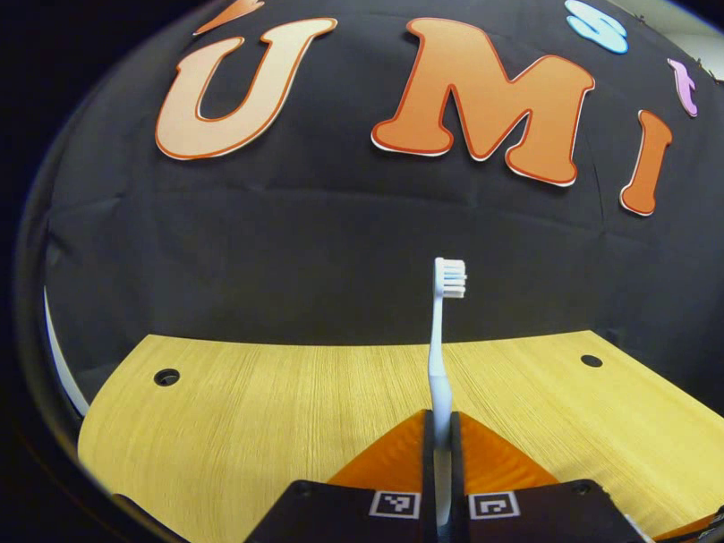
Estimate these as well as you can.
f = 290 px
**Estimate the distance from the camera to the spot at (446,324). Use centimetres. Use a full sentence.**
The depth of the spot at (446,324) is 52.3 centimeters.

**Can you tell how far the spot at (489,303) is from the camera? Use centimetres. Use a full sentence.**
The camera sees the spot at (489,303) at a depth of 51.3 centimeters.

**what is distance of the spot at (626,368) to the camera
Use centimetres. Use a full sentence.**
The spot at (626,368) appears at a camera distance of 38.8 centimeters.

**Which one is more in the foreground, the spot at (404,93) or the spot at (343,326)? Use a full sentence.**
For the spot at (404,93) versus the spot at (343,326), closer to the camera is the spot at (404,93).

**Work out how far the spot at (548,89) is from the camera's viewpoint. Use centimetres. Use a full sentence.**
The spot at (548,89) lies at roughly 34.8 centimeters from the camera.

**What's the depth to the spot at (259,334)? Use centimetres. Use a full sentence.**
The camera is separated from the spot at (259,334) by 50.5 centimeters.

